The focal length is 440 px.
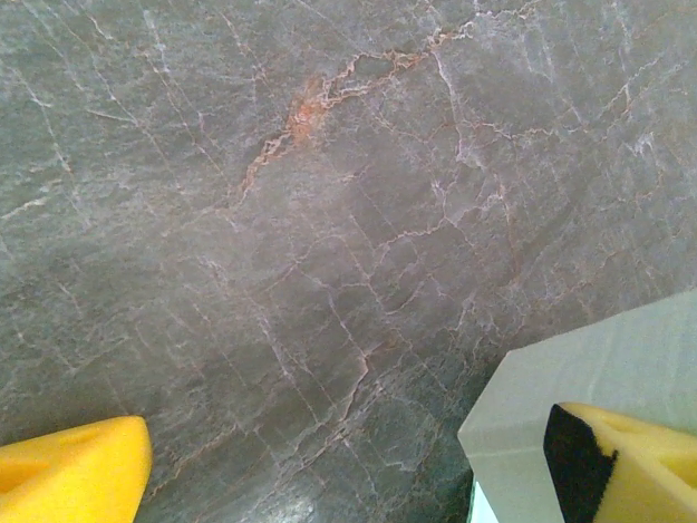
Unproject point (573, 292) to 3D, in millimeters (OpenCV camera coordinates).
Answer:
(99, 14, 193)

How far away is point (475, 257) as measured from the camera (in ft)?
0.53

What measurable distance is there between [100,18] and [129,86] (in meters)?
0.02

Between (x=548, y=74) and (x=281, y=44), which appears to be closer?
(x=281, y=44)

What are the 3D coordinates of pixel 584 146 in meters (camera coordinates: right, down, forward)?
(0.111, -0.054, 0.207)

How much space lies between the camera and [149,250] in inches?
3.98

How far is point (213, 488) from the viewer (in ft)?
0.34

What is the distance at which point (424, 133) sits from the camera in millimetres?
151

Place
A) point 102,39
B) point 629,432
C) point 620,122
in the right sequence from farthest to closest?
1. point 620,122
2. point 102,39
3. point 629,432

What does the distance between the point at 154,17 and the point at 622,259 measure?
22.3 centimetres

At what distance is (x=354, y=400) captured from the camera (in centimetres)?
12.8

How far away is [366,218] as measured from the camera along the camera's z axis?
0.14 meters

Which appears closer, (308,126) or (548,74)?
(308,126)

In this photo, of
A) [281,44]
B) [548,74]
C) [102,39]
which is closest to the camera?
[102,39]

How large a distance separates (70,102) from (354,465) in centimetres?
11.8

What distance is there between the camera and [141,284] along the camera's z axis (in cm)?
10.0

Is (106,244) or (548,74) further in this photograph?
(548,74)

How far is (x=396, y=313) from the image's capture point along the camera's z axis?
0.14 meters

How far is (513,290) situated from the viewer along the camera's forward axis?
17.1 cm

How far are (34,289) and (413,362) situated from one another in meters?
0.10

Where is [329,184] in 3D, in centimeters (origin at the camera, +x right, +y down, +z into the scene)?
(-0.6, -2.3, 12.9)

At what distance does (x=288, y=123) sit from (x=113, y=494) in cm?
9.7

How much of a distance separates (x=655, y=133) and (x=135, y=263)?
27.6cm
